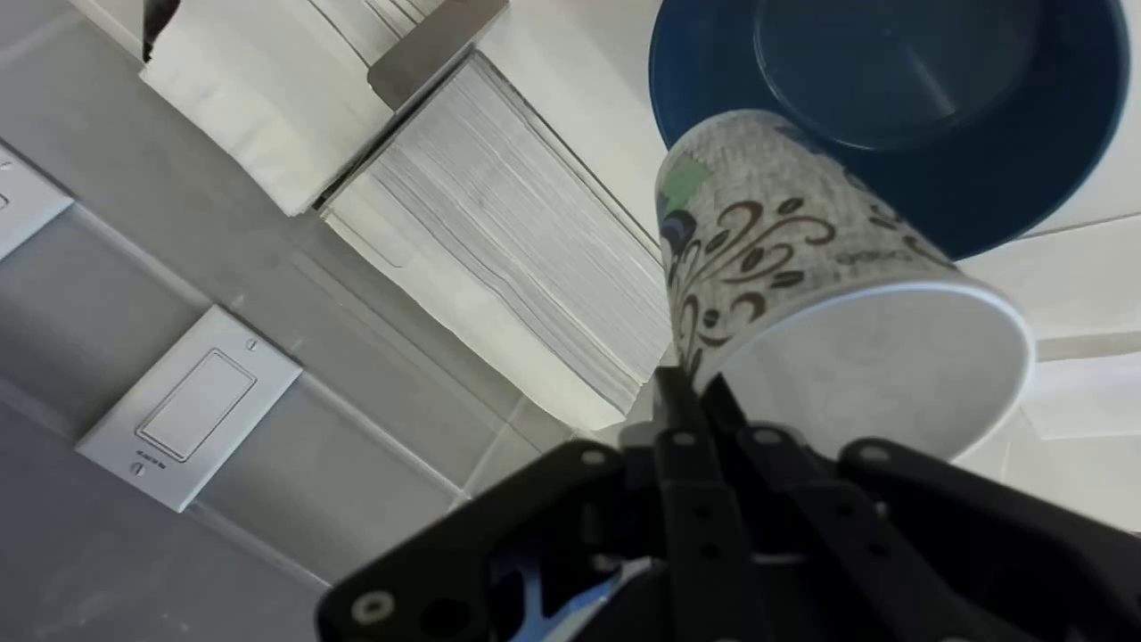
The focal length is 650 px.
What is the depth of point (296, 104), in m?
0.402
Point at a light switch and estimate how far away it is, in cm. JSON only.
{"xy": [164, 440], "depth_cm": 41.2}
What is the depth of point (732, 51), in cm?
32.1
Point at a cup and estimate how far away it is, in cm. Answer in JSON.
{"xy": [861, 344], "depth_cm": 19.0}
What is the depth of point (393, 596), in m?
0.086
